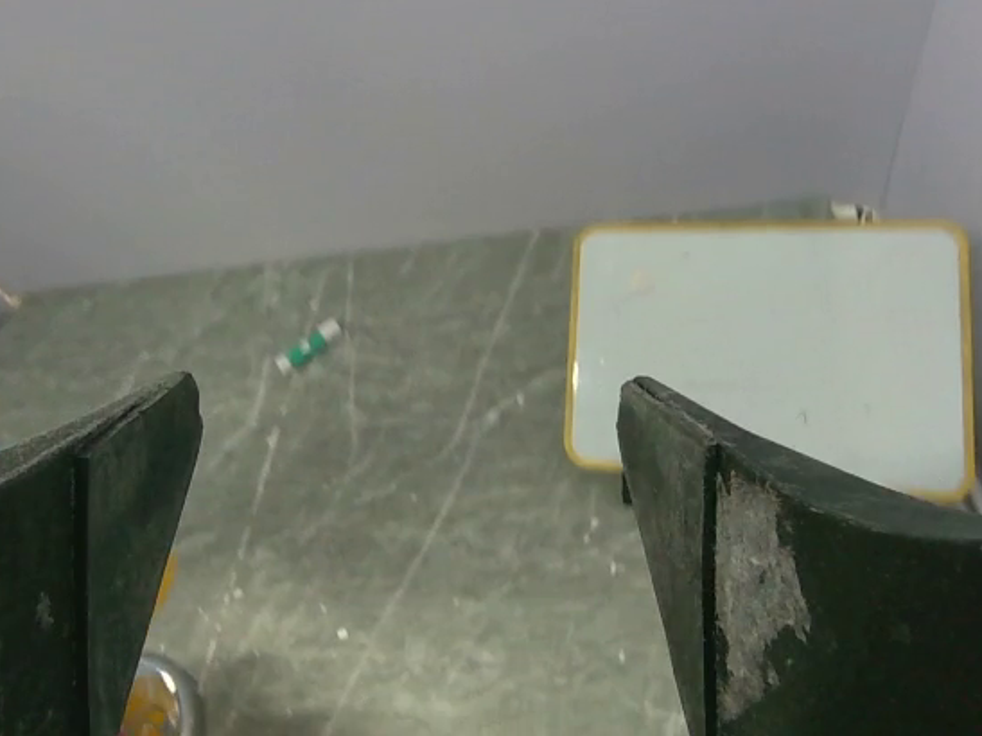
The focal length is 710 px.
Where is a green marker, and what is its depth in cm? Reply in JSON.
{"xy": [327, 331], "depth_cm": 81.5}
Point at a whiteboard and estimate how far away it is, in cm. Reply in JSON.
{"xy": [823, 334], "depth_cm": 55.8}
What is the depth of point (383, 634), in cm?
57.2
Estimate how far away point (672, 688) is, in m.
0.49
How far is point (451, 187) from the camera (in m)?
0.83
